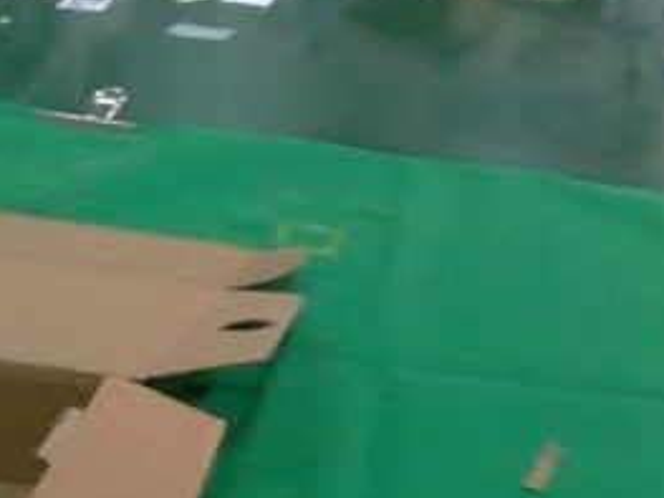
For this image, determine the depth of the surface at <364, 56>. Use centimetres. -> Approximately 333.1 cm.
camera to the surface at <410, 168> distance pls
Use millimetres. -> It's roughly 739 mm from the lens.
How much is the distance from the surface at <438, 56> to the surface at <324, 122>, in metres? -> About 0.744 m.
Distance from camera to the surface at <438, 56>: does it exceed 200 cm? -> Yes
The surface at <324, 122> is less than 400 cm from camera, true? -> Yes
